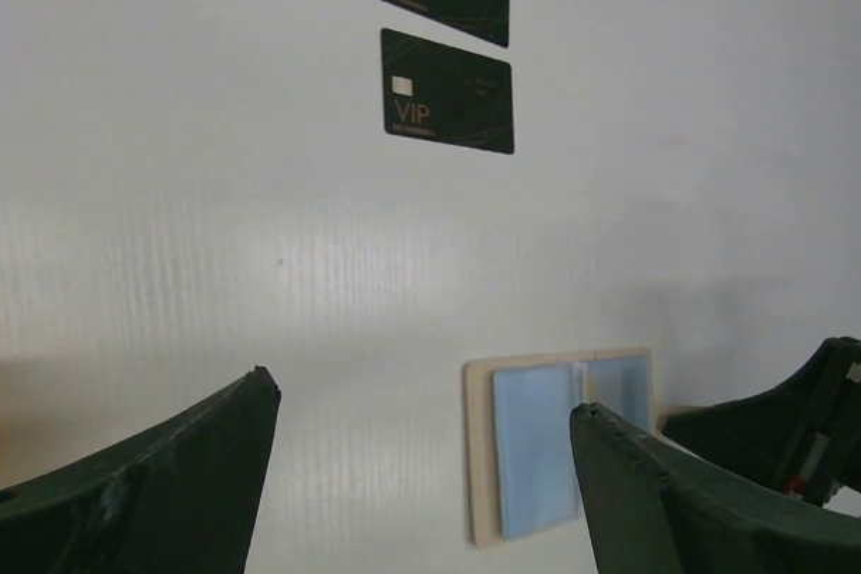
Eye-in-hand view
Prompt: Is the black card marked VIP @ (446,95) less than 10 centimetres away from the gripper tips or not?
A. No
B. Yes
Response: A

